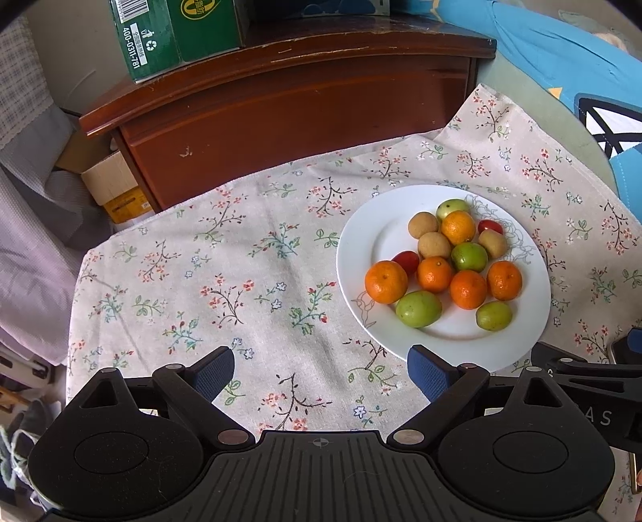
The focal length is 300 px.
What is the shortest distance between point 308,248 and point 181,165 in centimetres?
18.1

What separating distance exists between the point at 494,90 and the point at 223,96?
31.6 cm

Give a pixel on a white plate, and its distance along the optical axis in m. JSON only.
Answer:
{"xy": [356, 257], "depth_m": 0.259}

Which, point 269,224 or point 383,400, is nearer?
point 383,400

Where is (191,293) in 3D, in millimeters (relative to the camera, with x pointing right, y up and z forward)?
(-125, -15, 271)

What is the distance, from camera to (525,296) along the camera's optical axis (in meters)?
0.225

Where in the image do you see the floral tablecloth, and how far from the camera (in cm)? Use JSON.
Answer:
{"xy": [225, 273], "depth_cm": 28.0}

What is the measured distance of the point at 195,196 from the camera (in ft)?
1.118

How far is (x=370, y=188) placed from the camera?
1.033ft

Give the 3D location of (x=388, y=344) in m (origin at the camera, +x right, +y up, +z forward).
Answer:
(0.048, -0.049, 0.209)

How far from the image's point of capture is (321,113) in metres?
0.307

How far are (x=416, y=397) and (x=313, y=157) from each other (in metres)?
0.289

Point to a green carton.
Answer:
[160, 36]

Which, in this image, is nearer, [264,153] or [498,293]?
[498,293]

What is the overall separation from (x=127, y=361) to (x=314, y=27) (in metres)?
0.416

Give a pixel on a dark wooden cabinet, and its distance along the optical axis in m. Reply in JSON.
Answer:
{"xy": [280, 108], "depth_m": 0.287}

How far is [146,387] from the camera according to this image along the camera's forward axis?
0.272ft

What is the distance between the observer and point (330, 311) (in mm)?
247

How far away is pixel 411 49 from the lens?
9.71 inches

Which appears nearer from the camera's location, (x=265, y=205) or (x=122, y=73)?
(x=265, y=205)

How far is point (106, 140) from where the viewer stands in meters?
0.481
